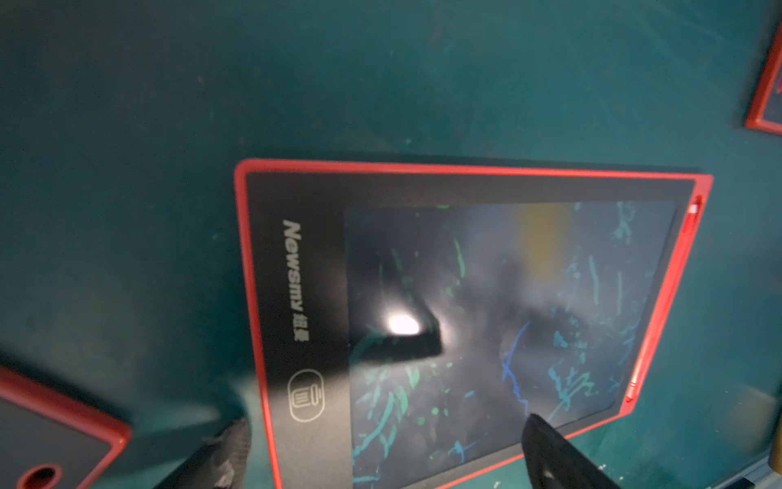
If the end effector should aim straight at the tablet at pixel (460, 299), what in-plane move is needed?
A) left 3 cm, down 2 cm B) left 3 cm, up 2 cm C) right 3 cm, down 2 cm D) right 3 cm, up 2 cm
D) right 3 cm, up 2 cm
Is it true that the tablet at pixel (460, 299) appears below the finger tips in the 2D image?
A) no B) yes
A) no
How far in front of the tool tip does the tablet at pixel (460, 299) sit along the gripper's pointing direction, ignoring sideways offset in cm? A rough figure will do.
3 cm
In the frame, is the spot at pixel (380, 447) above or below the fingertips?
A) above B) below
B) below
